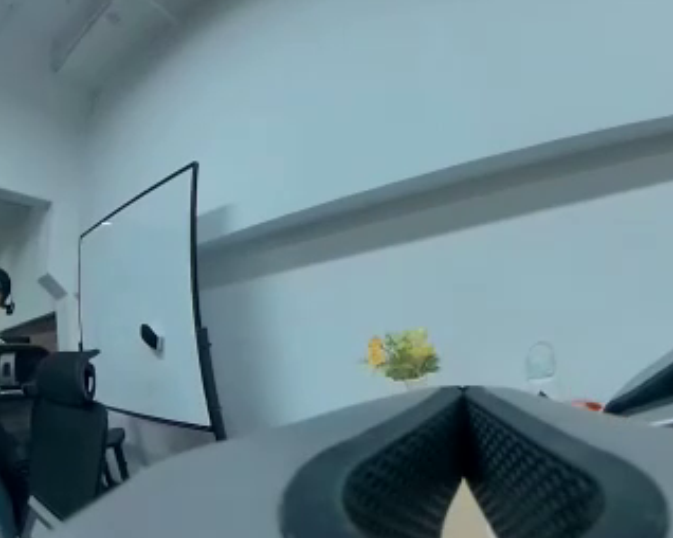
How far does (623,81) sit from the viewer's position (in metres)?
0.544

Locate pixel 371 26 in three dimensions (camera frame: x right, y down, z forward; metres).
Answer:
(0.069, -0.895, 1.006)

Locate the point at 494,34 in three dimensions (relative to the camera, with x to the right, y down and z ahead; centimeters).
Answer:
(44.6, -74.6, 75.6)

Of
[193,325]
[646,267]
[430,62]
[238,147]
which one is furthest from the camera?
[238,147]

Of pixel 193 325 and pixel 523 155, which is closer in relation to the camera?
pixel 523 155

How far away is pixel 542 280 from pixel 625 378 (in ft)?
1.296

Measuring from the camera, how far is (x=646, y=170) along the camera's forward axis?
611 millimetres

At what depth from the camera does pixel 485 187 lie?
89.5 centimetres

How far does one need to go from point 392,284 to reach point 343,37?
37.56 inches

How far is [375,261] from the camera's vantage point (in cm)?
109.8

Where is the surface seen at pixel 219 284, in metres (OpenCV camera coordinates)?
(-0.531, 0.075, 1.518)

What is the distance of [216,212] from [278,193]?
1.069 feet

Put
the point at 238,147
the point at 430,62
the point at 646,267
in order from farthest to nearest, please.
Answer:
the point at 238,147 → the point at 430,62 → the point at 646,267

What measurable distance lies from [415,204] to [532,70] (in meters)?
0.568

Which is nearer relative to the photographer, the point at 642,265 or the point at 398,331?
the point at 642,265

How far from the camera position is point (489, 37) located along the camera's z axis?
30.06 inches

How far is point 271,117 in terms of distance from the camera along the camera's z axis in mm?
1208

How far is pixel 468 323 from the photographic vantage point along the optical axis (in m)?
0.921

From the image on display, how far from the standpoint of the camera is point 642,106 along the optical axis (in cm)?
51.9

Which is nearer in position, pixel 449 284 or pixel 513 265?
pixel 513 265

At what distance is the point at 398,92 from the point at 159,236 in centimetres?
101.4

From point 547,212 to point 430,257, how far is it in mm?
396

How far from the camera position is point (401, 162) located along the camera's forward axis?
902mm
